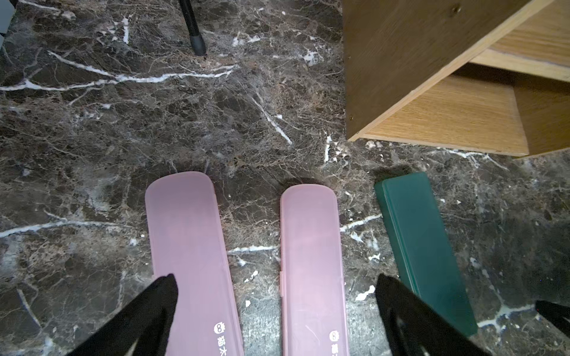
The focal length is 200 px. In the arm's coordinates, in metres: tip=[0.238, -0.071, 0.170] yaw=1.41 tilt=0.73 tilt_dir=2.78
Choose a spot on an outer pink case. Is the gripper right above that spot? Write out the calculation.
Outer pink case: pixel (315, 334)
Where the gripper would land: (256, 249)
Gap right in the image ≈ 0.066 m
Gap up in the image ≈ -0.084 m
Image right, in the arm's axes = (cos(yaw), sin(yaw)) = (cos(1.41), sin(1.41)) = (0.160, 0.987)
Image up, in the arm's axes = (-sin(yaw), cos(yaw)) = (-0.987, 0.160)
Move = gap right × image right + gap up × image up = 0.066 × (0.160, 0.987) + (-0.084) × (-0.987, 0.160) = (0.093, 0.052) m
Goal = tip + move = (0.238, -0.071) + (0.093, 0.052) = (0.331, -0.019) m
Length of the move = √(0.093² + 0.052²) = 0.107 m
Lined up (within 0.02 m)? 0.107 ≥ 0.02, so no
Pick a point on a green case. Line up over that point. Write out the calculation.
Green case: pixel (424, 256)
Where the gripper would land: (256, 249)
Gap right in the image ≈ 0.208 m
Gap up in the image ≈ -0.009 m
Image right, in the arm's axes = (cos(yaw), sin(yaw)) = (cos(1.41), sin(1.41)) = (0.160, 0.987)
Image up, in the arm's axes = (-sin(yaw), cos(yaw)) = (-0.987, 0.160)
Move = gap right × image right + gap up × image up = 0.208 × (0.160, 0.987) + (-0.009) × (-0.987, 0.160) = (0.042, 0.204) m
Goal = tip + move = (0.238, -0.071) + (0.042, 0.204) = (0.280, 0.133) m
Length of the move = √(0.042² + 0.204²) = 0.208 m
Lined up before moving (within 0.02 m)? 0.208 ≥ 0.02, so no
